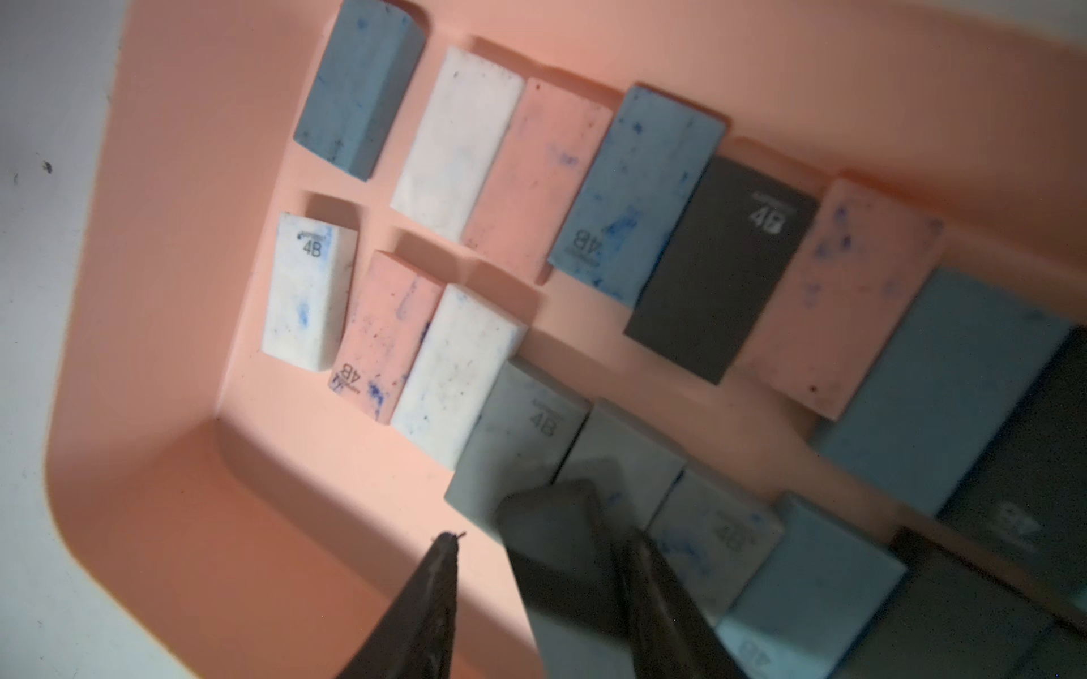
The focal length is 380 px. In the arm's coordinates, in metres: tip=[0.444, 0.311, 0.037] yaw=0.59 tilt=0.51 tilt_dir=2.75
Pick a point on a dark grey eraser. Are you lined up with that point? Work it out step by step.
Dark grey eraser: at (559, 553)
Going straight down, the gripper lands at: (542, 553)
Offset right in the picture ~ 0.005 m
Offset up in the picture ~ 0.004 m
Picture right, in the arm's axes = (cos(yaw), sin(yaw)) = (cos(0.59), sin(0.59)) = (0.831, 0.556)
Picture up, in the arm's axes = (-sin(yaw), cos(yaw)) = (-0.556, 0.831)
Move = offset right * picture right + offset up * picture up = 0.005 * (0.831, 0.556) + 0.004 * (-0.556, 0.831) = (0.002, 0.006) m
Goal = tip + move = (0.444, 0.311) + (0.002, 0.006) = (0.446, 0.317) m
Length of the move = sqrt(0.002**2 + 0.006**2) = 0.006 m
Lined up (within 0.02 m)? 0.006 < 0.02, so yes
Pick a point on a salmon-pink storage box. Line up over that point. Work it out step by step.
Salmon-pink storage box: at (148, 471)
Going straight down, the gripper lands at: (542, 553)
Offset right in the picture ~ -0.138 m
Offset up in the picture ~ 0.006 m
Picture right, in the arm's axes = (cos(yaw), sin(yaw)) = (cos(0.59), sin(0.59)) = (0.831, 0.556)
Picture up, in the arm's axes = (-sin(yaw), cos(yaw)) = (-0.556, 0.831)
Move = offset right * picture right + offset up * picture up = -0.138 * (0.831, 0.556) + 0.006 * (-0.556, 0.831) = (-0.118, -0.072) m
Goal = tip + move = (0.444, 0.311) + (-0.118, -0.072) = (0.326, 0.239) m
Length of the move = sqrt((-0.118)**2 + (-0.072)**2) = 0.138 m
Already lined up (within 0.02 m)? 0.138 >= 0.02, so no
